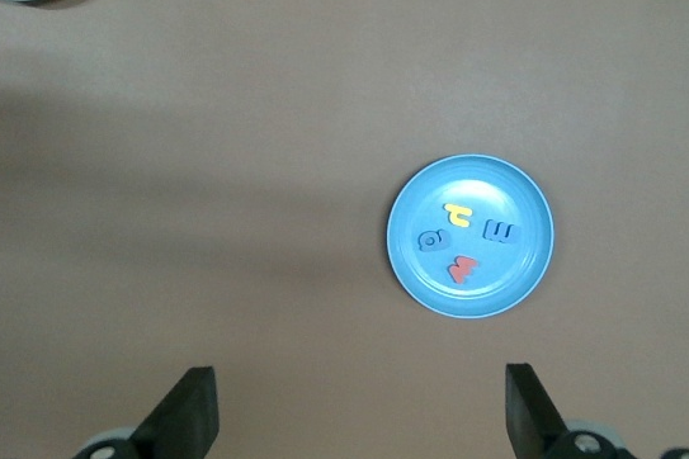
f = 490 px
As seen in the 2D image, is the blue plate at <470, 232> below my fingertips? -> No.
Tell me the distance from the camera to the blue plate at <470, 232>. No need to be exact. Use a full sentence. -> Judging by eye, the blue plate at <470, 232> is 60 cm from the camera.
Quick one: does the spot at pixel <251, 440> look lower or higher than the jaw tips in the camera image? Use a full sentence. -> The spot at pixel <251, 440> is lower in the camera image.
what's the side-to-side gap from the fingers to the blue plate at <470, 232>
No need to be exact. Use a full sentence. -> The side offset from the fingertips to the blue plate at <470, 232> works out to 11 cm to the right.
